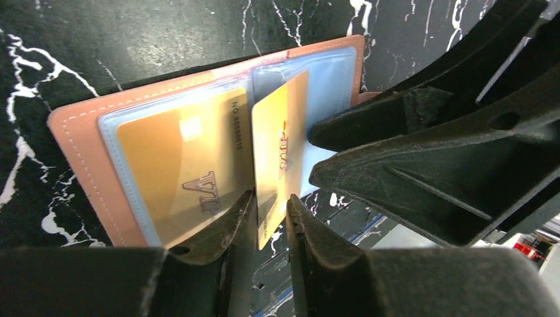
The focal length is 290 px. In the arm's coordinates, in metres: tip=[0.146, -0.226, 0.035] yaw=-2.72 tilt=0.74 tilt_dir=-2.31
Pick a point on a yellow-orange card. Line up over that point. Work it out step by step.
Yellow-orange card: pixel (279, 111)
Where the gripper would land: (269, 194)
Offset right in the picture ≈ 0.009 m
Offset up in the picture ≈ 0.043 m
Picture right, in the arm's axes = (cos(yaw), sin(yaw)) = (cos(-2.72), sin(-2.72)) = (-0.912, -0.409)
Picture up, in the arm's axes = (-sin(yaw), cos(yaw)) = (0.409, -0.912)
Move = offset right × picture right + offset up × picture up = 0.009 × (-0.912, -0.409) + 0.043 × (0.409, -0.912) = (0.009, -0.043) m
Goal = tip + move = (0.146, -0.226) + (0.009, -0.043) = (0.155, -0.269) m
Length of the move = √(0.009² + (-0.043)²) = 0.044 m
Already lined up (within 0.02 m)? 0.044 ≥ 0.02, so no
